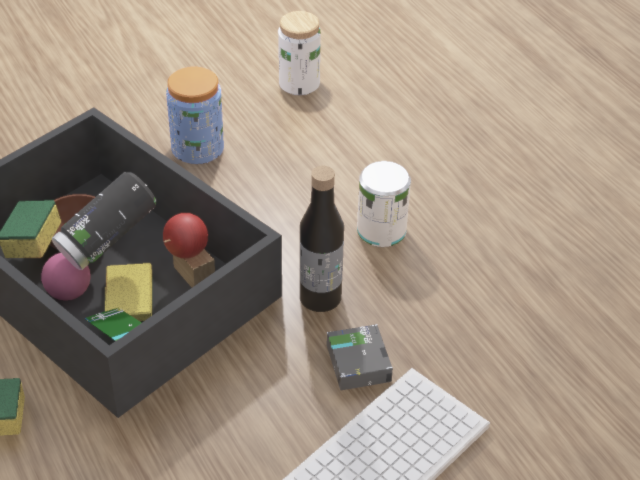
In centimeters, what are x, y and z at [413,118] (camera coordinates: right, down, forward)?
(15.6, -20.2, 198.0)

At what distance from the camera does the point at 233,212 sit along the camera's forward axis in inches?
64.31

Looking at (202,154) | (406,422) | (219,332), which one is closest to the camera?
(406,422)

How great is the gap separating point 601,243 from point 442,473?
49.2 centimetres

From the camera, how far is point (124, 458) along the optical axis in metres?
1.481

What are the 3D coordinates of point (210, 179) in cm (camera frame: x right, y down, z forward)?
(-17.2, -9.5, 186.2)

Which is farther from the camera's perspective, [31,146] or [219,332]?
[31,146]

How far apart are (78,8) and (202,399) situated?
95.7 centimetres

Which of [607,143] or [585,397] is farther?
[607,143]

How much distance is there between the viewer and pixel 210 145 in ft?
6.113

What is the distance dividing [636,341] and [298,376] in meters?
0.468

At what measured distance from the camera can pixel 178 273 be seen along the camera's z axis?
5.608 ft

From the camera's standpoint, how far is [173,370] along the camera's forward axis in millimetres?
1568

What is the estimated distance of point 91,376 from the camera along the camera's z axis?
4.973ft

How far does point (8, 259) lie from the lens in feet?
5.658

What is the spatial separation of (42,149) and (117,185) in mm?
193

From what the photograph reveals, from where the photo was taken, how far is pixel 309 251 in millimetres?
1587
